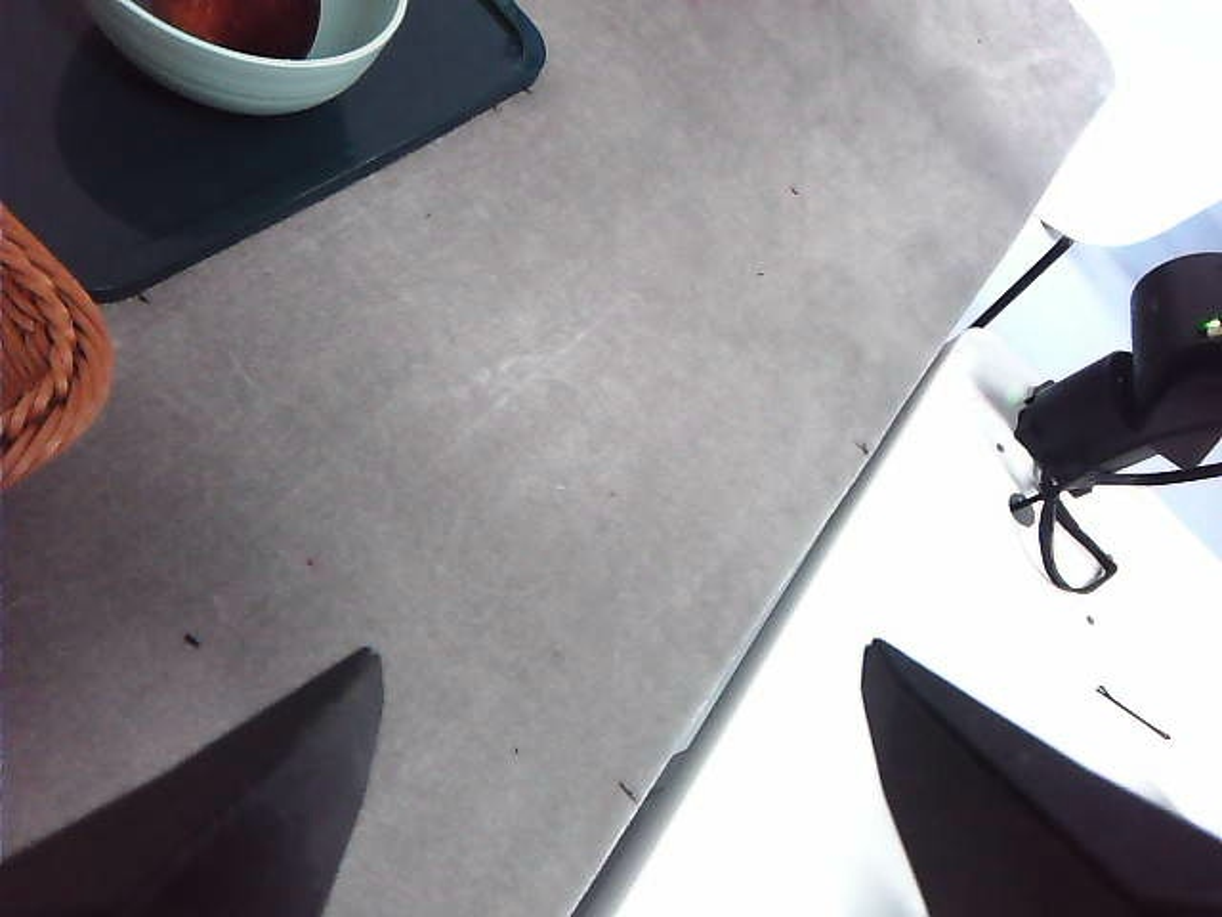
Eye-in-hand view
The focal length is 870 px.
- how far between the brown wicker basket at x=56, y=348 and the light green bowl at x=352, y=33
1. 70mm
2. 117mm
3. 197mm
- 3.
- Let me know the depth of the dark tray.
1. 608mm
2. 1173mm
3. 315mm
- 3.
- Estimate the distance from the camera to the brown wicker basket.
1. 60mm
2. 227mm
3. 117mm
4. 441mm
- 2.
